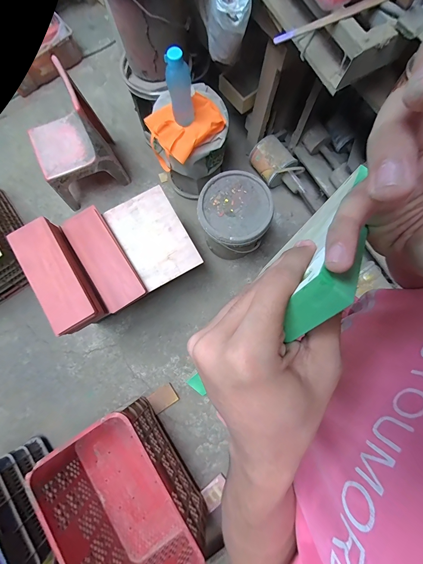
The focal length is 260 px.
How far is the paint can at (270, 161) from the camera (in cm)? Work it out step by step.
Edges: (251, 150), (281, 183)
True span ~ 23.7 cm
Apparent span = sqrt((281 - 251)**2 + (183 - 150)**2) = 45 px
Distance from the camera = focal length * true span / apparent span = 260 * 23.7 / 45 = 136.9 cm
